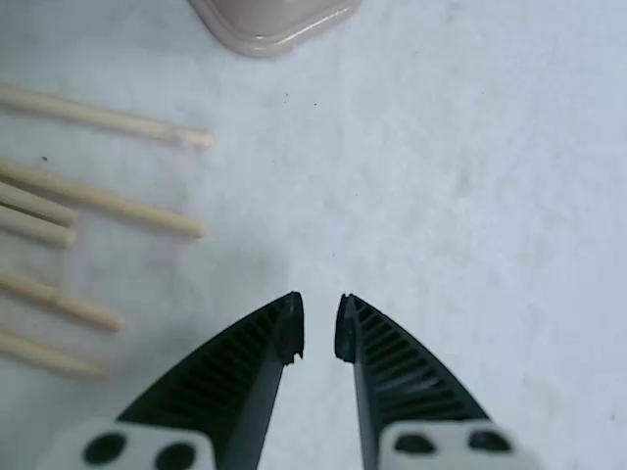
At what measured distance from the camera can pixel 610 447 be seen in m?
0.256

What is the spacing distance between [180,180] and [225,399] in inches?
5.27

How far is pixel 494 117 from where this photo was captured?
0.853ft

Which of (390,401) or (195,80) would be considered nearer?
(390,401)

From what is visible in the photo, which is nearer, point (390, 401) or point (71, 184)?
point (390, 401)

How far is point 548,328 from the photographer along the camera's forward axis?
0.253m

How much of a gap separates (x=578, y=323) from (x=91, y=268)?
0.261m

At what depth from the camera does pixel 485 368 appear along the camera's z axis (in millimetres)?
237

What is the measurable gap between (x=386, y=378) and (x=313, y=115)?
0.511 feet

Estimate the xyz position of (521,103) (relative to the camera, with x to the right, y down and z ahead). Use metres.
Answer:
(0.121, -0.080, 0.269)

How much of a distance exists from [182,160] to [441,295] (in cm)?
14.6

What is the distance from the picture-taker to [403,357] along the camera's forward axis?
104mm

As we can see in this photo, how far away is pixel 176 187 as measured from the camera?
19.8 centimetres

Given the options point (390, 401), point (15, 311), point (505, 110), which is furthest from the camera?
point (505, 110)

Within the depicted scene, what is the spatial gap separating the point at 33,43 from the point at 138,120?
5.3 centimetres

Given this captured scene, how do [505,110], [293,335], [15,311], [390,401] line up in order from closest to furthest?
[390,401] < [293,335] < [15,311] < [505,110]

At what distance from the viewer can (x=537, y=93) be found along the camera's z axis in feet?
0.900

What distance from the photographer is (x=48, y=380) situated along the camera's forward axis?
0.582ft

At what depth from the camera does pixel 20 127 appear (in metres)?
0.183

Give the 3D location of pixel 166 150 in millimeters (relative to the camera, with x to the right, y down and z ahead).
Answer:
(-70, -38, 198)

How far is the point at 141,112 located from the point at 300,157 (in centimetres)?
7.4

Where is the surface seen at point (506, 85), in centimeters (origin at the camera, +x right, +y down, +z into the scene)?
(11.1, -9.0, 26.6)

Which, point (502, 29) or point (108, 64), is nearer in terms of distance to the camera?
point (108, 64)
